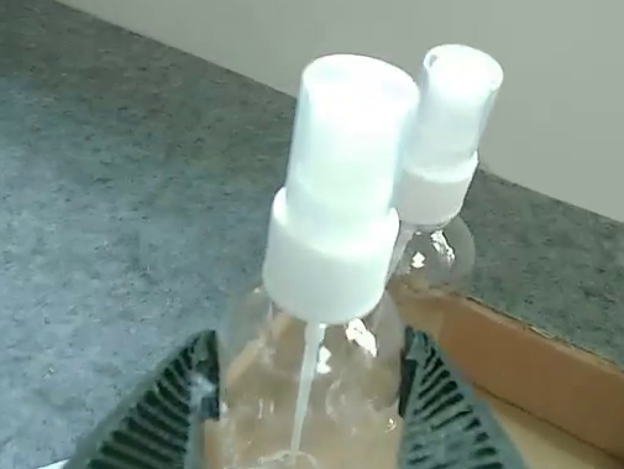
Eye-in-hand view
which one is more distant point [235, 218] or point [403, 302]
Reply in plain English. For point [235, 218] versus point [403, 302], the deeper object is point [235, 218].
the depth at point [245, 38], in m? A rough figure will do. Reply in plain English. Point [245, 38] appears at a camera distance of 0.41 meters.
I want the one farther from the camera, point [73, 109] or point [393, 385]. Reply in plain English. Out of point [73, 109] and point [393, 385], the one further from the camera is point [73, 109].
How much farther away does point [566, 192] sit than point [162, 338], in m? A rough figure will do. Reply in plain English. The front-to-back separation from point [162, 338] back to point [566, 192] is 0.09 meters.
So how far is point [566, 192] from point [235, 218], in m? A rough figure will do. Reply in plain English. The segment joining point [566, 192] and point [235, 218] has a length of 0.20 meters.
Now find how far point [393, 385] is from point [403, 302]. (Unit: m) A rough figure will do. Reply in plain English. As the crow flies, point [403, 302] to point [393, 385] is 0.05 meters.
